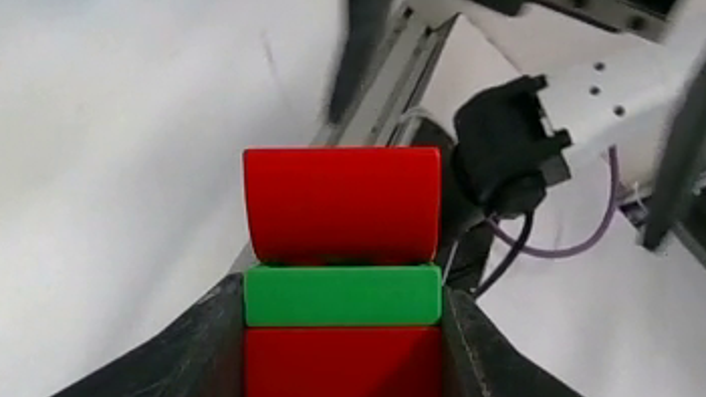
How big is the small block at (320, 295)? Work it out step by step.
Actual size ≈ 3.2 cm
Edge pixels: (245, 295), (440, 295)
Size in the image = 440 − 245 = 195 px
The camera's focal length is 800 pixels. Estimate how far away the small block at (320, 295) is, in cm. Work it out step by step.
Distance from the camera = focal length × actual size ÷ size in the image = 800 × 3.2 ÷ 195 = 13.1 cm
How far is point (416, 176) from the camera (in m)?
0.133
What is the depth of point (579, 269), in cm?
80.5
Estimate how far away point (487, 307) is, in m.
0.676
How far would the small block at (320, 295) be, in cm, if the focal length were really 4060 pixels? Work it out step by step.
Distance from the camera = focal length × actual size ÷ size in the image = 4060 × 3.2 ÷ 195 = 66.6 cm
